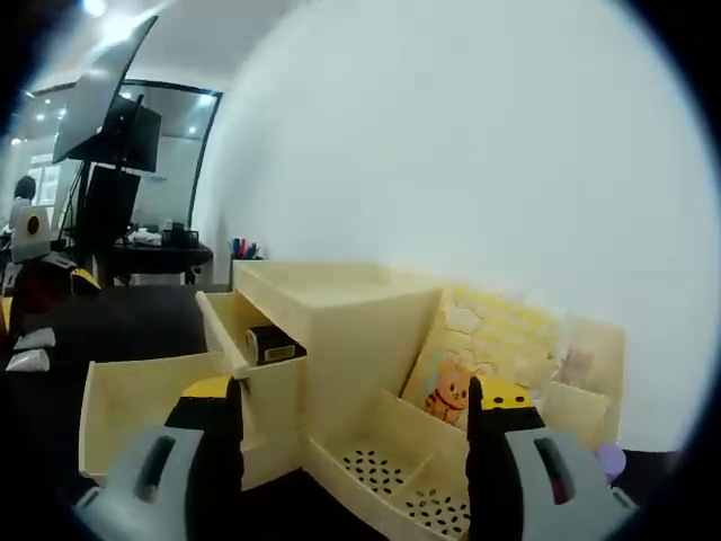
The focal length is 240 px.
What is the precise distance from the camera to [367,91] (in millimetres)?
366

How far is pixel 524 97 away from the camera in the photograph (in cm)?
18.3

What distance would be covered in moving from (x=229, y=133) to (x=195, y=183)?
112.3 cm

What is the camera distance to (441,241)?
28.7 centimetres

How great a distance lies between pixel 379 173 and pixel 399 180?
44 millimetres

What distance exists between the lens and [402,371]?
0.662 feet

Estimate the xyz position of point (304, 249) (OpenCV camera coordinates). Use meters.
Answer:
(-0.111, -0.043, 0.496)

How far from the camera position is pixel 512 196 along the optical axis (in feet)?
0.72

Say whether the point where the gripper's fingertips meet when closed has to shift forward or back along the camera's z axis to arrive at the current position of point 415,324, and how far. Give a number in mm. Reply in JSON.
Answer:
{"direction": "forward", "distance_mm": 69}

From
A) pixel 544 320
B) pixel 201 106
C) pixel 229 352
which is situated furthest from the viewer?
pixel 201 106

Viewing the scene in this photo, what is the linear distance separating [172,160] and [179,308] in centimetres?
224.4

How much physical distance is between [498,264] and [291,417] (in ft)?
0.82

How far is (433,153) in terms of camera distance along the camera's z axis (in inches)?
11.33

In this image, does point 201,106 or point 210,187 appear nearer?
point 210,187

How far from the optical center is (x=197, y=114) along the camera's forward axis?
1.63 meters

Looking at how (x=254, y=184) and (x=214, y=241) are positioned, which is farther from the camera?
(x=214, y=241)

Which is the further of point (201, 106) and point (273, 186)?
point (201, 106)

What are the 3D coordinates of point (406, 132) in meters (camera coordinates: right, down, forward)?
(0.074, -0.209, 0.315)

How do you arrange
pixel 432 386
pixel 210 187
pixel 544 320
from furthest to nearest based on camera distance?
pixel 210 187
pixel 432 386
pixel 544 320

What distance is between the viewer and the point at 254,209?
0.71 m

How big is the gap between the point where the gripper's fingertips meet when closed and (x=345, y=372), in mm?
27

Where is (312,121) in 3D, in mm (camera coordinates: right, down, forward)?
(-108, -359, 490)

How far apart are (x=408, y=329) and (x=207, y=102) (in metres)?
2.79

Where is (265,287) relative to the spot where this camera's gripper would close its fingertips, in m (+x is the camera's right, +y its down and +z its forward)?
(-0.075, -0.043, 0.029)

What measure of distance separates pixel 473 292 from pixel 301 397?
0.15 metres

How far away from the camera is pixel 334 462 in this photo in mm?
110

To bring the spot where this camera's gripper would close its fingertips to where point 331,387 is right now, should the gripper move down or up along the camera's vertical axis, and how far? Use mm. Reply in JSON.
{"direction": "down", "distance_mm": 19}
